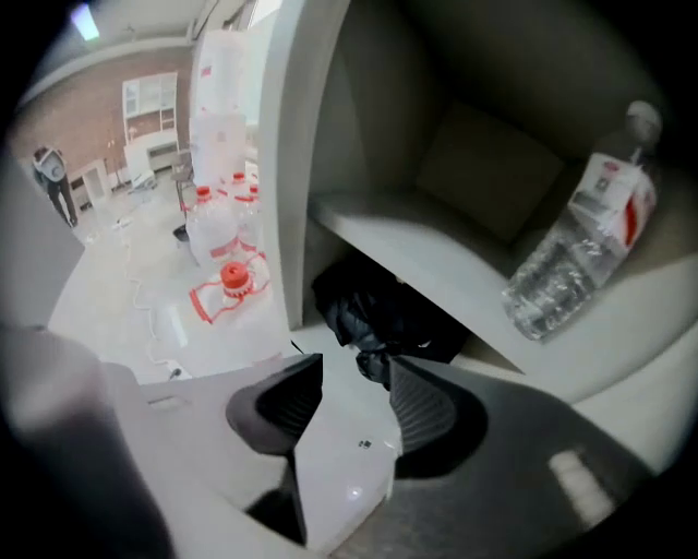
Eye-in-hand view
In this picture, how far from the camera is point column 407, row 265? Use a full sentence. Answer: Looking through the camera, point column 407, row 265 is about 0.151m away.
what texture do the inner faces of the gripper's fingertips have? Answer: ridged, with thin grooves
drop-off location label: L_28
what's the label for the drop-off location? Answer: L_28
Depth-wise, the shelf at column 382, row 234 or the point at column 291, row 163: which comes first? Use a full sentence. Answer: In the depth comparison of the shelf at column 382, row 234 and the point at column 291, row 163, the closer one is the point at column 291, row 163.
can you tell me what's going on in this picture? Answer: a gripper with dark fingertips is in front of an open compartment with a clear plastic bottle on its shelf, with big red-capped bottles and a room in the background.
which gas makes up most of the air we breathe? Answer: nitrogen
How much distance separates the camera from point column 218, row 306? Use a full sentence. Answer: The depth at point column 218, row 306 is 0.322m.
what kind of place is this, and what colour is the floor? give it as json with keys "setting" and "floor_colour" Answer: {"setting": "indoor room", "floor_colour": "white"}
